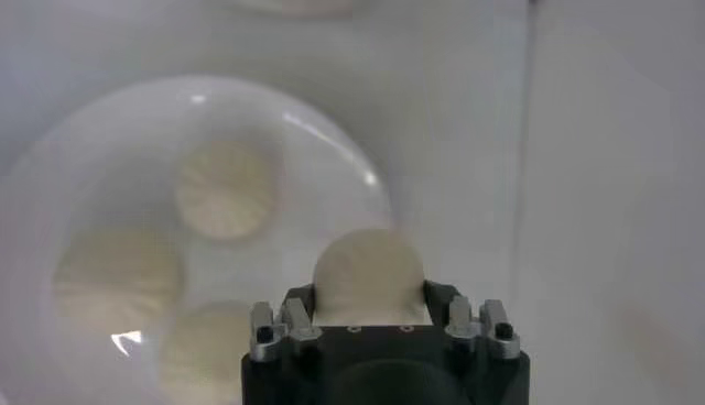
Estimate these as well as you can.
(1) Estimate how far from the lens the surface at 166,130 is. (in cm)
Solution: Its depth is about 28.3 centimeters.
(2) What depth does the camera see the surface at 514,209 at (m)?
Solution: Around 0.416 meters.
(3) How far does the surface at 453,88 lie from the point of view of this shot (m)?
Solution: 0.388 meters from the camera.
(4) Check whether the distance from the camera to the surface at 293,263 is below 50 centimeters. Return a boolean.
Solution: True
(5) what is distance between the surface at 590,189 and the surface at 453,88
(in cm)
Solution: They're about 17.0 centimeters apart.
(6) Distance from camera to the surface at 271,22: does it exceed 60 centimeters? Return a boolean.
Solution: False
